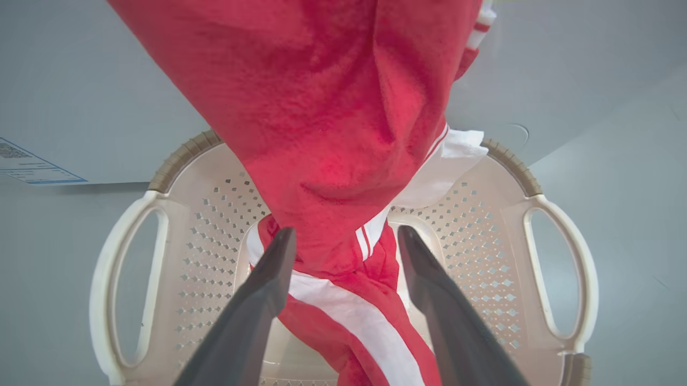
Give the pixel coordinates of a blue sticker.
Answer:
(29, 166)

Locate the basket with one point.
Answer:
(185, 155)

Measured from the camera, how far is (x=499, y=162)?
189 mm

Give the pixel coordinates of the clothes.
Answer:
(322,107)
